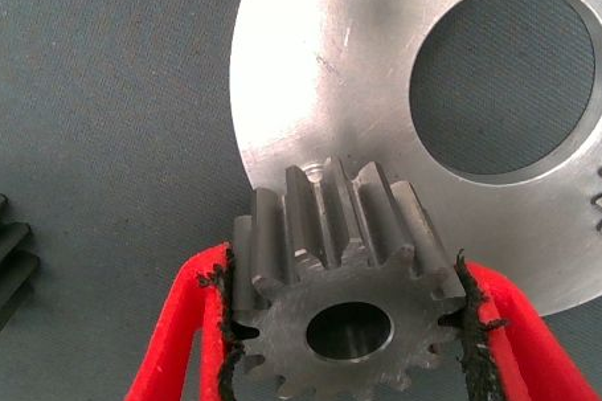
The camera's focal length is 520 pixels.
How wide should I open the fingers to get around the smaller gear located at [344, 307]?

~4 centimetres

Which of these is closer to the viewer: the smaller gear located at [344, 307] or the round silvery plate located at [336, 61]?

the smaller gear

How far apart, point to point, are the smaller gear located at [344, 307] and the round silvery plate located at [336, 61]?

~6 centimetres

